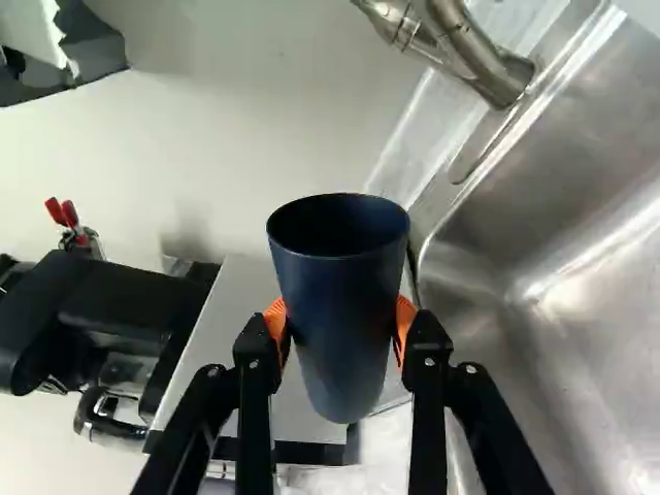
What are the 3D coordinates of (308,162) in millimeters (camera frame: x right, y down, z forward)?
(-61, -185, 480)

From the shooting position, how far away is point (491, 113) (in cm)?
32.4

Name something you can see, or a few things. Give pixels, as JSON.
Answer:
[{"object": "microwave", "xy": [232, 340]}]

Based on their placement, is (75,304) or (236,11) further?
(75,304)

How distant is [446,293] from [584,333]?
0.186 meters

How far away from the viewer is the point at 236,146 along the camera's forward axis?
46.1cm

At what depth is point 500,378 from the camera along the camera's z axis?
0.327m

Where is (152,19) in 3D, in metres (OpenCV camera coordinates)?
(-0.263, -0.333, 0.329)

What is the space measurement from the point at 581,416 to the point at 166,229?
2.773ft

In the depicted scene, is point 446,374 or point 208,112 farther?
point 208,112

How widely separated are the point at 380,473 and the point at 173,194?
64.7 centimetres

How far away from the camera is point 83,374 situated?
1.596 ft

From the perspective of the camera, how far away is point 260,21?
33.3cm

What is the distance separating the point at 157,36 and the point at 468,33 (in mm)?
419

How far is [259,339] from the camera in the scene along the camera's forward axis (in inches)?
4.99

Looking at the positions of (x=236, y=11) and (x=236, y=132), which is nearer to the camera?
(x=236, y=11)

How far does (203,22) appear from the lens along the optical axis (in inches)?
13.12

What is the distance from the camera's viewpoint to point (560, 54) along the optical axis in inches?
9.82
